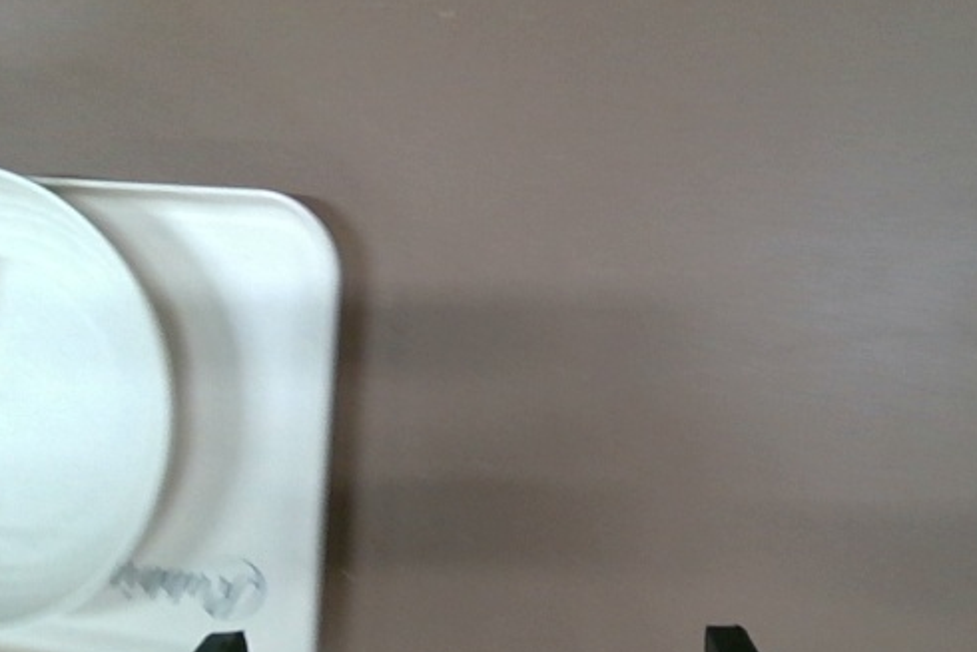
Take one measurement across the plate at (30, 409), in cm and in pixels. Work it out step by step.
True span ≈ 19.6 cm
Edges: (29, 182), (29, 617)
Apparent span = 617 − 182 = 435 px
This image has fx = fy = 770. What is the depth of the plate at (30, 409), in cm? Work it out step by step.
Distance from the camera = focal length × true span / apparent span = 770 × 19.6 / 435 = 34.7 cm
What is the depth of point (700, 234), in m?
0.300
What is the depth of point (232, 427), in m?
0.332
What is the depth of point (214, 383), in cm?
33.2
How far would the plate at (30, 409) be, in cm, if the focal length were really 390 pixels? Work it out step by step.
Distance from the camera = focal length × true span / apparent span = 390 × 19.6 / 435 = 17.6 cm
